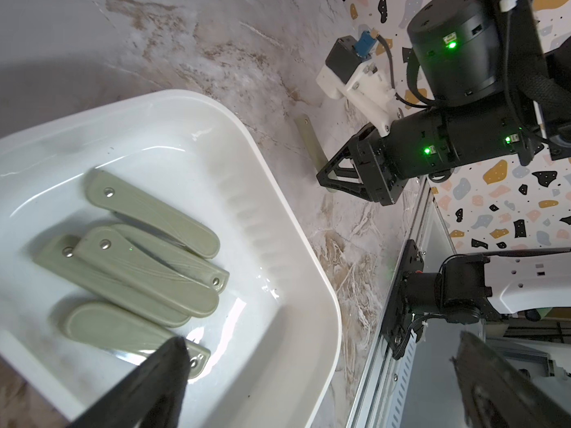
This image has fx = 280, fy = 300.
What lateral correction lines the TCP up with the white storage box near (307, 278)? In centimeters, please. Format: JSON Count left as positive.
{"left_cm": 1.4}
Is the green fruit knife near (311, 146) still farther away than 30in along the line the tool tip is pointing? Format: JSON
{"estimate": false}
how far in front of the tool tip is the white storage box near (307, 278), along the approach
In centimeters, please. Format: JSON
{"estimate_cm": 13.0}
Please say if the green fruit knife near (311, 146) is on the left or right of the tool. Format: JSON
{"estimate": "left"}
